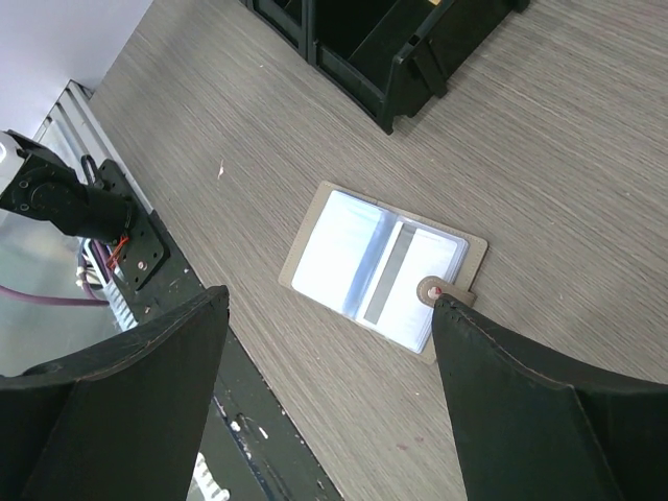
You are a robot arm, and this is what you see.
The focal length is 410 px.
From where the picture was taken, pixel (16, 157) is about 37.8 centimeters away.
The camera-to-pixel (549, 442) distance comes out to 6.8 centimeters.
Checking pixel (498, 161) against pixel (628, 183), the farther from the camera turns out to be pixel (498, 161).
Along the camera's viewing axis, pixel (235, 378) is 40.2 centimeters out.
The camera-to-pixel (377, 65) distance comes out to 38.0 centimeters.
